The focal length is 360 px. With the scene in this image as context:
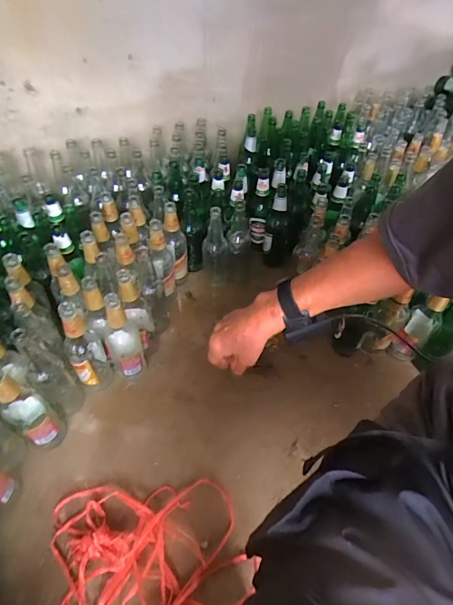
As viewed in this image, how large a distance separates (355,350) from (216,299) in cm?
40.3

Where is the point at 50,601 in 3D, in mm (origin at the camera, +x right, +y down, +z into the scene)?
(-293, 499, 603)

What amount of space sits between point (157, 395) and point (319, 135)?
3.120ft

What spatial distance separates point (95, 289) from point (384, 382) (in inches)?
27.39

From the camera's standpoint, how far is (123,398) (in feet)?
2.694

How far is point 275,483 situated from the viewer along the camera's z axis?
72.4cm

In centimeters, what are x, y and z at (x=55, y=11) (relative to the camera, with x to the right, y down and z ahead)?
(-39.8, -67.7, 84.1)

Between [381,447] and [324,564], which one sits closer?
[324,564]

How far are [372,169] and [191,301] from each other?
676 millimetres

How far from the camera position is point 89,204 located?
101.4cm

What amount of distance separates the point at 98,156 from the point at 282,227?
0.571 metres

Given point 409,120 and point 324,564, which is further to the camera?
point 409,120

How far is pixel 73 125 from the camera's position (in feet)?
3.420

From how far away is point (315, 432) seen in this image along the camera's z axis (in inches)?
31.74

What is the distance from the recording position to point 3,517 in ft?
2.188

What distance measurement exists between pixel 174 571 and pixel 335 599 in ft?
1.581

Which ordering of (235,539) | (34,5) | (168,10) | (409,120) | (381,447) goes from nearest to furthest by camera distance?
(381,447)
(235,539)
(34,5)
(168,10)
(409,120)

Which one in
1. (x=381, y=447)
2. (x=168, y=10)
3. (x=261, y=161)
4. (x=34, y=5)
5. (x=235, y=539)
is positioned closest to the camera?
(x=381, y=447)

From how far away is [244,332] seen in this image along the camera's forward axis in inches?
20.40

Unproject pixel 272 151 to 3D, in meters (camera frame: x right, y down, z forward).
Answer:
(0.163, -0.532, 1.271)

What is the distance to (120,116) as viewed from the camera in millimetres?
1085

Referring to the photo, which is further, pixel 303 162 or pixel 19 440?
pixel 303 162

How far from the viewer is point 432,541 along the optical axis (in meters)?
0.263
